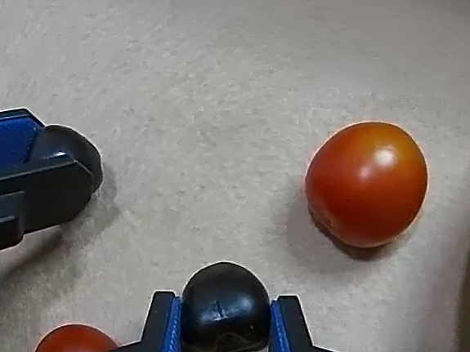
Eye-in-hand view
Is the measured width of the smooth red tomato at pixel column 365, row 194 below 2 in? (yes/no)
Yes.

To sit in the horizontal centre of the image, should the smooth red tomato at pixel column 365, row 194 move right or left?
Left.

